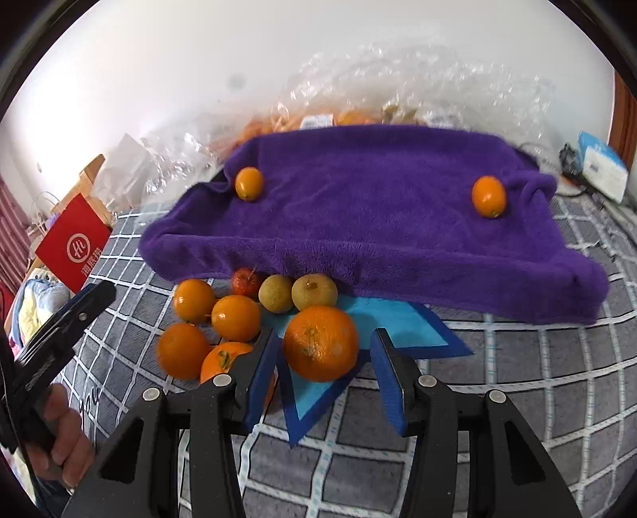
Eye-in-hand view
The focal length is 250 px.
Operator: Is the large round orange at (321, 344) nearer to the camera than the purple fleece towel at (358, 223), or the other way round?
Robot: Closer: the large round orange
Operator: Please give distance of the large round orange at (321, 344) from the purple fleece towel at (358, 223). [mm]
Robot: Roughly 113 millimetres.
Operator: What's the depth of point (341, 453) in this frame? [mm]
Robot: Roughly 100 millimetres from the viewpoint.
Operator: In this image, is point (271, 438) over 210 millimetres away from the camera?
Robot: no
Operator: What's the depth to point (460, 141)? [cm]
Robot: Looks like 22.0 centimetres.
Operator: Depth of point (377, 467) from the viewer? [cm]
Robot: 9.1 centimetres, roughly.
